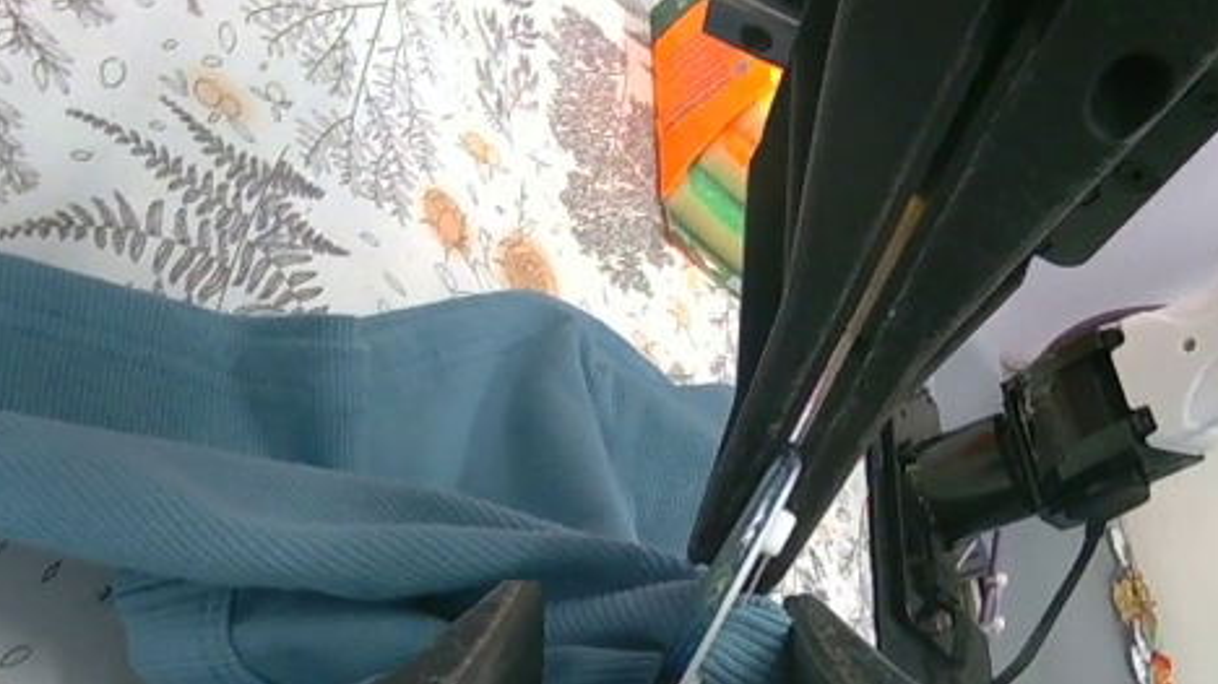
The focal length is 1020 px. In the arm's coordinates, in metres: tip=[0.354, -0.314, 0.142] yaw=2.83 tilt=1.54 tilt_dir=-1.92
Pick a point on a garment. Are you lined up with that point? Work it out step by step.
Garment: pixel (284, 477)
Spot straight below the gripper: (648, 612)
Error right in the image ≈ -0.023 m
Error up in the image ≈ 0.051 m
Image right, in the arm's axes = (cos(yaw), sin(yaw)) = (cos(2.83), sin(2.83)) = (-0.952, 0.307)
Image up, in the arm's axes = (-sin(yaw), cos(yaw)) = (-0.307, -0.952)
Move = error right × image right + error up × image up = -0.023 × (-0.952, 0.307) + 0.051 × (-0.307, -0.952) = (0.006, -0.056) m
Goal = tip + move = (0.354, -0.314) + (0.006, -0.056) = (0.360, -0.370) m
Distance to move = √(0.006² + (-0.056)²) = 0.056 m
Lined up (within 0.02 m)? 0.056 ≥ 0.02, so no
